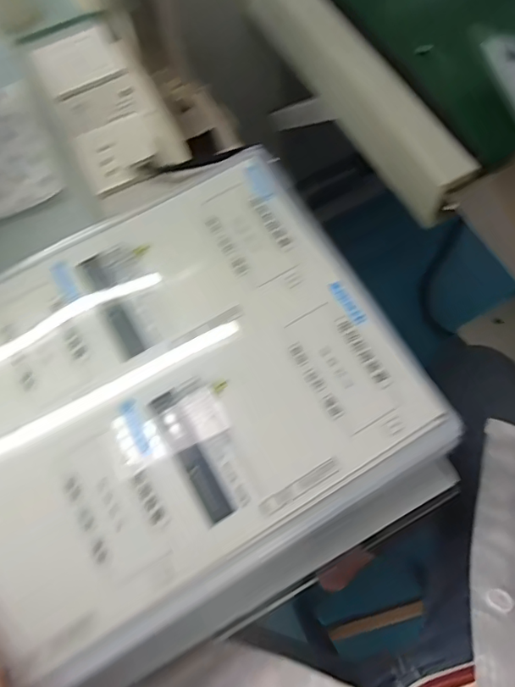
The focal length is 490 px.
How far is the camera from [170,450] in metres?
0.35

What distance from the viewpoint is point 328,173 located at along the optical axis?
0.90 metres

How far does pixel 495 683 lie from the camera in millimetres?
303

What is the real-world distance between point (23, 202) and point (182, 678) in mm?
467

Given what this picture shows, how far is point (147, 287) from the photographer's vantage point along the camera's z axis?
0.40 metres

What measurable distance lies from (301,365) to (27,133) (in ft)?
1.36

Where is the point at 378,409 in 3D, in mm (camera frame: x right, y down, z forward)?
(86, 47, 349)

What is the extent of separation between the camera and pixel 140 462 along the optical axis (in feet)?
1.15

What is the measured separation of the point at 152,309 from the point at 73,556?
177 millimetres

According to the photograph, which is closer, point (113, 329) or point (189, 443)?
point (189, 443)

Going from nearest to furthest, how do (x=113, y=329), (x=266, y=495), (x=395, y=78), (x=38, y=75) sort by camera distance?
(x=266, y=495), (x=113, y=329), (x=395, y=78), (x=38, y=75)

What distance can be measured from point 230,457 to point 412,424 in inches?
5.09

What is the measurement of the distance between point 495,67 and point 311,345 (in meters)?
0.35

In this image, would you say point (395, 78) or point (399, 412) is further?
point (395, 78)

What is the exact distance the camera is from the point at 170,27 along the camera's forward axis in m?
0.51

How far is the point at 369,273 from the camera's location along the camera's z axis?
3.028 feet

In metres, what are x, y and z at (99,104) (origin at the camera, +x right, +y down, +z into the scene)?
(-0.182, -0.276, 0.574)

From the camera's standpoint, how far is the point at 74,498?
0.35 m

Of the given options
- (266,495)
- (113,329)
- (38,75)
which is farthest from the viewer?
(38,75)

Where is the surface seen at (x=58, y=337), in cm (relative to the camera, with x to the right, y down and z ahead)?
(-15.0, -0.5, 38.6)

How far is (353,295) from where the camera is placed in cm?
38.0

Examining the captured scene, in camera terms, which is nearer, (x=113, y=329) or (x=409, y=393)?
(x=409, y=393)

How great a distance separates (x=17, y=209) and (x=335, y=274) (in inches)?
13.32
